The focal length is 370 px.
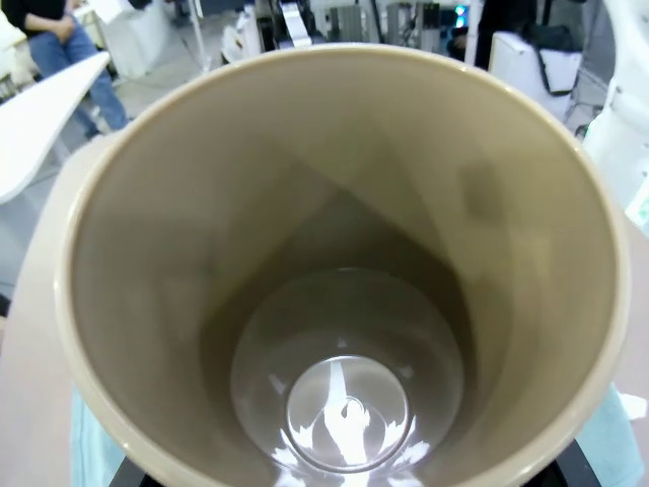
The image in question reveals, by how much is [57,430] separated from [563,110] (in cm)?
241.5

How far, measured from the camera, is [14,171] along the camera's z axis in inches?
18.55

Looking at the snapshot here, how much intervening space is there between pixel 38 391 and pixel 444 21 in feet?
9.472

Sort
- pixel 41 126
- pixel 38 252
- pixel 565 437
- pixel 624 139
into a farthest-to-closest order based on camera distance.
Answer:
pixel 41 126, pixel 624 139, pixel 38 252, pixel 565 437

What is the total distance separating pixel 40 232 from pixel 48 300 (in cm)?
11.0

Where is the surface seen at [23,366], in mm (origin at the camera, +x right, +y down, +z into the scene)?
(-248, 97, 220)

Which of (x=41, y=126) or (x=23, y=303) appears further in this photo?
(x=41, y=126)

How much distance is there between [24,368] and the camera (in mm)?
219

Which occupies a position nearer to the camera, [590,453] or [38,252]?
[590,453]

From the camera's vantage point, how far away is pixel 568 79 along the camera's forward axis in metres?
1.555

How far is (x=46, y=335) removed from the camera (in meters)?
0.239

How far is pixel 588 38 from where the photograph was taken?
214.7 centimetres

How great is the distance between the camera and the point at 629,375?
177 millimetres

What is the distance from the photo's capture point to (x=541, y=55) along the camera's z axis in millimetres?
1455

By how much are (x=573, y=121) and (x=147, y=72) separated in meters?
3.558

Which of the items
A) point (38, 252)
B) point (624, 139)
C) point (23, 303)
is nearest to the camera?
point (23, 303)

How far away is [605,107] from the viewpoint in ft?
1.273

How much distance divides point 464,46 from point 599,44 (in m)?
1.483

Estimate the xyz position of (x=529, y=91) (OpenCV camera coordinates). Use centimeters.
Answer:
(111.5, -84.9, 165.2)

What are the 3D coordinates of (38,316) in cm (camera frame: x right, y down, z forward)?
(-25.2, 5.9, 25.2)

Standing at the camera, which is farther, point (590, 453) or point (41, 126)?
point (41, 126)

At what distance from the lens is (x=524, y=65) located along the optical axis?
4.992 ft

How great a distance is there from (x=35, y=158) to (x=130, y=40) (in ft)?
10.932
